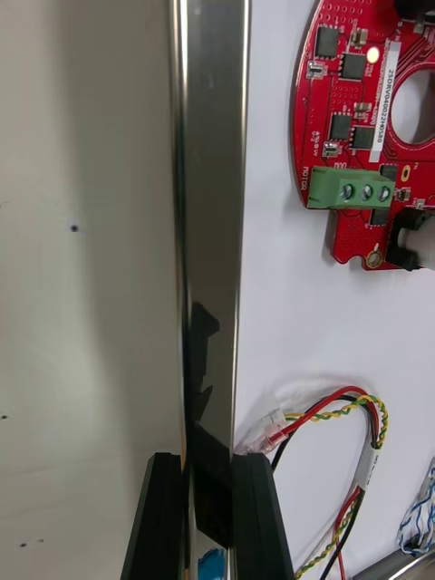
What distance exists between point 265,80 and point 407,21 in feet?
0.158

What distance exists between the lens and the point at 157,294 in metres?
0.109

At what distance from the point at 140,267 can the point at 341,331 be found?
9.0 cm

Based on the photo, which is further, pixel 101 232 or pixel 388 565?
pixel 388 565

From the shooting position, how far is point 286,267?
4.98 inches

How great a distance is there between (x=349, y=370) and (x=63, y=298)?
12.4 centimetres

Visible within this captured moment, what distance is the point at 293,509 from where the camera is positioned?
19.1 cm

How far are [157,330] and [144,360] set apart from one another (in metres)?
0.011

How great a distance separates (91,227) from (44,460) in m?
0.081

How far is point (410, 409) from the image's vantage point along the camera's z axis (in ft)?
0.622

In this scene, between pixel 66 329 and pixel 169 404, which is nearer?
pixel 66 329

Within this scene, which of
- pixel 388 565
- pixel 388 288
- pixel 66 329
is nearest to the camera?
pixel 66 329

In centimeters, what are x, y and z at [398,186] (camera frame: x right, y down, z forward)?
(6.7, -3.7, 12.6)

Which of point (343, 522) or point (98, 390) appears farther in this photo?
point (343, 522)

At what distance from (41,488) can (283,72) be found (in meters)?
0.154

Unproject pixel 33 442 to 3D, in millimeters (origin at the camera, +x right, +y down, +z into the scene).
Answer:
(-57, 49, 114)

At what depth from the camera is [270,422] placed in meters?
0.153

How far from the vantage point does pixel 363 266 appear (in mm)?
137

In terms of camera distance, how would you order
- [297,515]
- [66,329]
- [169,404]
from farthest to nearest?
[297,515], [169,404], [66,329]

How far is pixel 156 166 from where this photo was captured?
95 mm

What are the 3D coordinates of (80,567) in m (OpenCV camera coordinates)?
(-0.053, 0.113, 0.144)

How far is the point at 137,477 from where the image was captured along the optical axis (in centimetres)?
13.6

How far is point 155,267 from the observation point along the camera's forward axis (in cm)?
10.6
